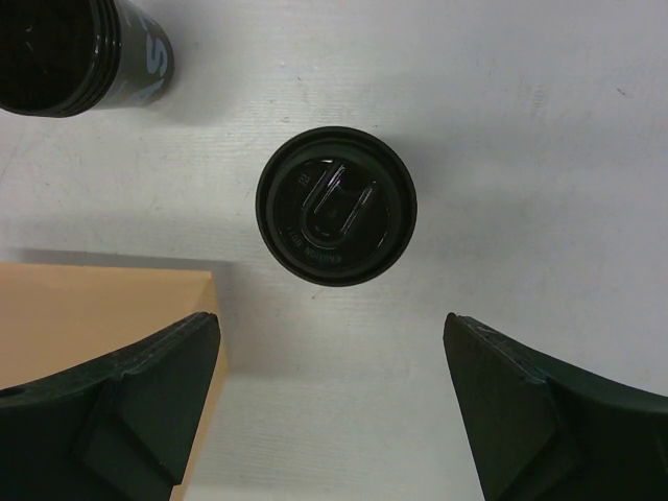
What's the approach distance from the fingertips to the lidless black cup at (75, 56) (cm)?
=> Roughly 13.5 centimetres ahead of the tips.
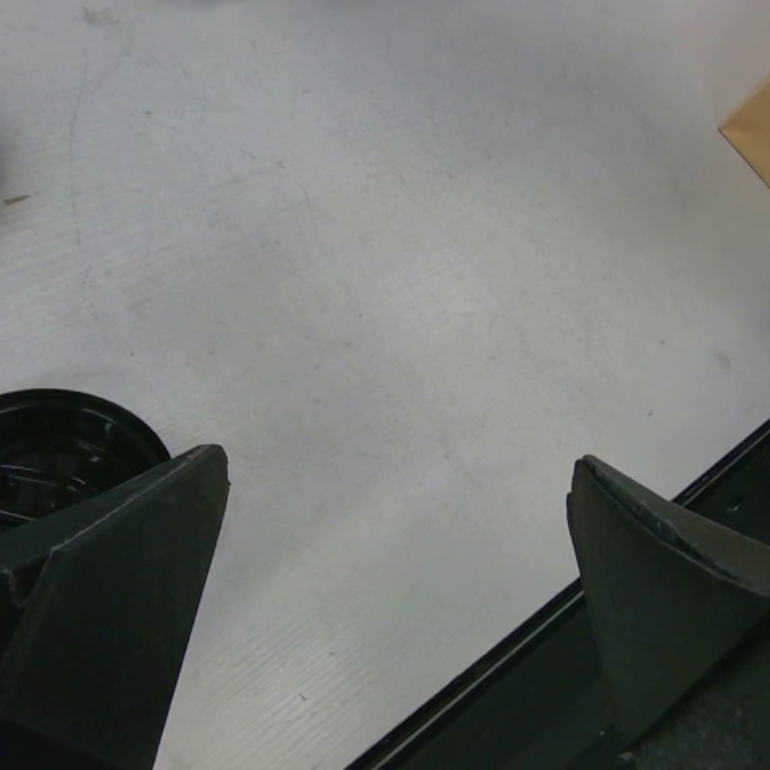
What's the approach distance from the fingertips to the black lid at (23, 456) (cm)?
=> Roughly 5.6 centimetres ahead of the tips.
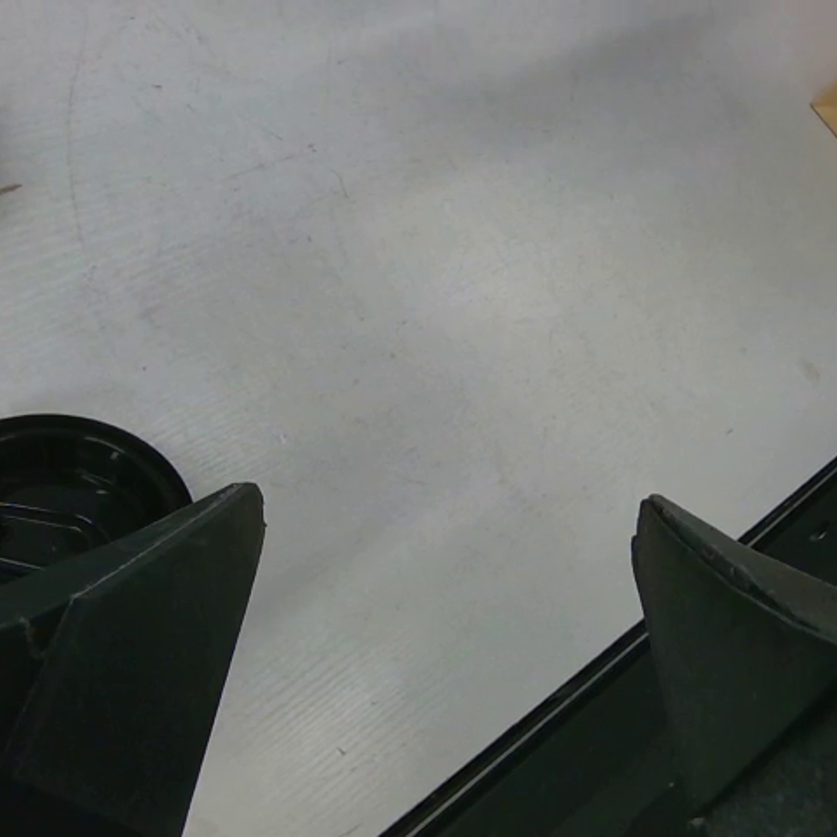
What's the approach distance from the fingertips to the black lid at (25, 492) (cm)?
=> Roughly 5.1 centimetres ahead of the tips.
